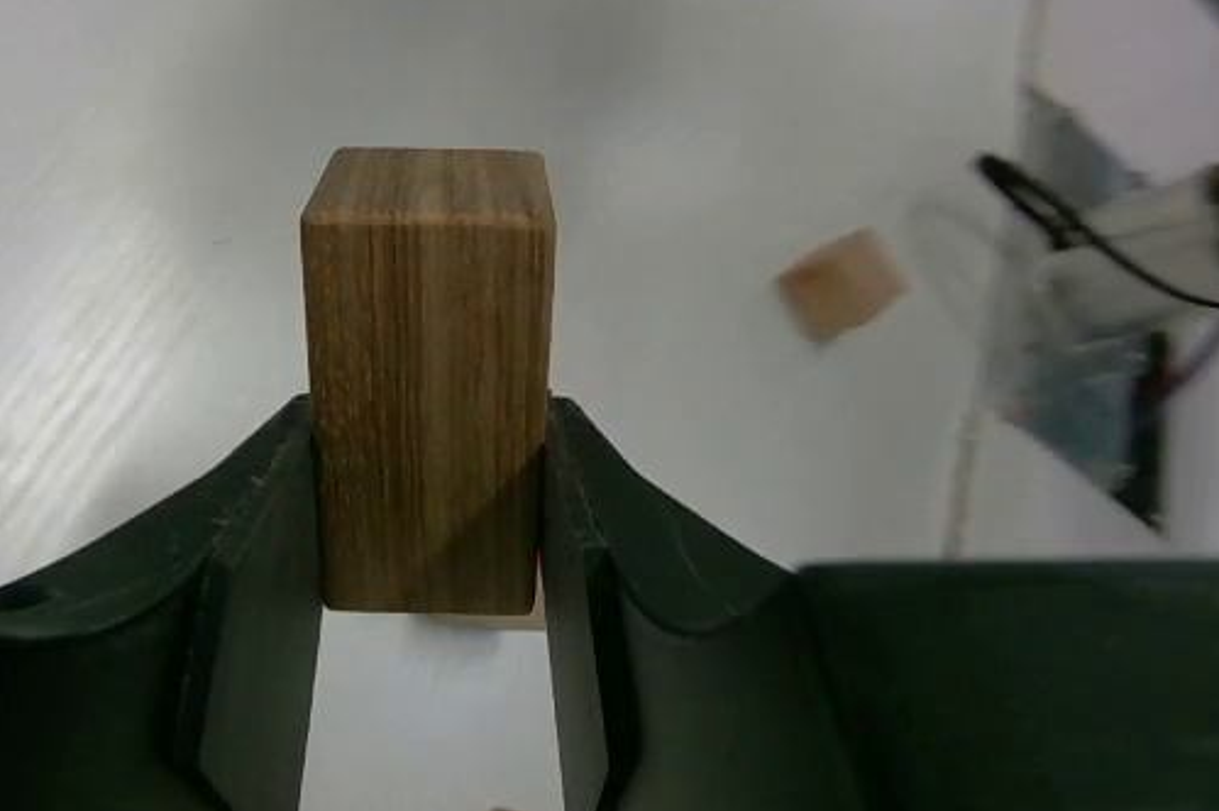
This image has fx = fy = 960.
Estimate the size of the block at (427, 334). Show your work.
Physical size: about 6.4 cm
Endpoints: (427, 150), (427, 611)
Size in pixels = 611 - 150 = 461 px
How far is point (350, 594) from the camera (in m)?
0.134
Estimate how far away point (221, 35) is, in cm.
30.4
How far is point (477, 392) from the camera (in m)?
0.120
